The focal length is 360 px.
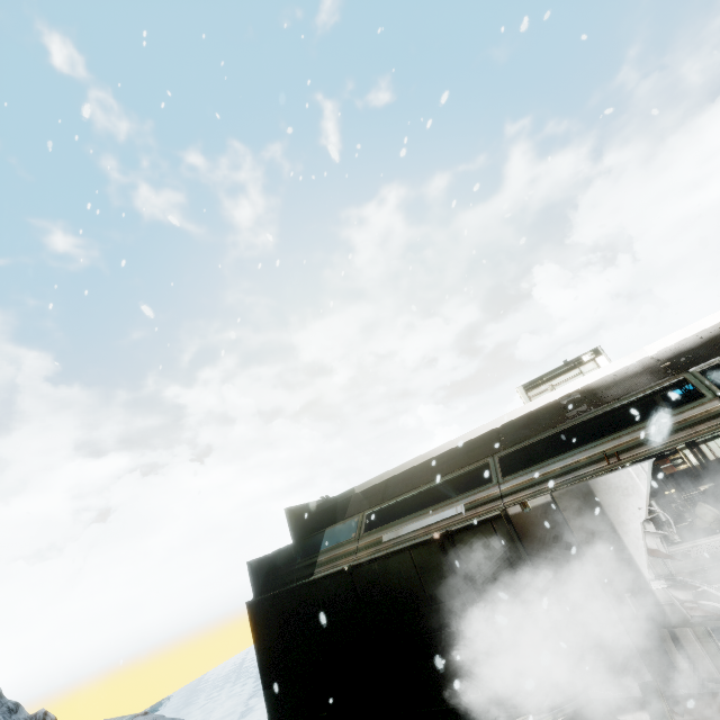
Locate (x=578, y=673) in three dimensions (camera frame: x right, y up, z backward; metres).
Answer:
(3.22, -4.61, -5.30)

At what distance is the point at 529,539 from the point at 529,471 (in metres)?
1.14

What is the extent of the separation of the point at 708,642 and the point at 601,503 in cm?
201

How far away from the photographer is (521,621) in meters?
5.81

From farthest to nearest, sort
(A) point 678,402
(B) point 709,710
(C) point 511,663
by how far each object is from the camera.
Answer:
1. (A) point 678,402
2. (C) point 511,663
3. (B) point 709,710

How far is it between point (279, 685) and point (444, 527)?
5.67 meters

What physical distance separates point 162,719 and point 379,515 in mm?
9220

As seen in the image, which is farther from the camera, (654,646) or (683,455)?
(683,455)

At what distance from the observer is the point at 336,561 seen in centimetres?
838

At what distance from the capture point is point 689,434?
17.3 ft

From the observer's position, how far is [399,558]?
7.13 metres

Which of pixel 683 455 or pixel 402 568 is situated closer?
pixel 402 568

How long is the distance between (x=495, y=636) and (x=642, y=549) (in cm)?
282

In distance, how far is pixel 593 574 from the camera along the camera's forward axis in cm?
553

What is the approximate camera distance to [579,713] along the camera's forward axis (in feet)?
16.1

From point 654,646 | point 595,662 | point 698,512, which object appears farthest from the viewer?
point 698,512

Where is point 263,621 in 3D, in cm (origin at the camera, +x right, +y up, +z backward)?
(-237, -645, -888)

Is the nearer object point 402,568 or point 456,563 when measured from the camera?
point 456,563

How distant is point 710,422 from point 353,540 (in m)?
7.05

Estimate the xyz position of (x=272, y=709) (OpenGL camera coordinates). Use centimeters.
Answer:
(-201, -807, -831)

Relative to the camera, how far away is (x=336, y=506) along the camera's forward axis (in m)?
11.4

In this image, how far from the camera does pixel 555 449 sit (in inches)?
468

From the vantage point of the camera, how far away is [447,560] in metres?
6.61
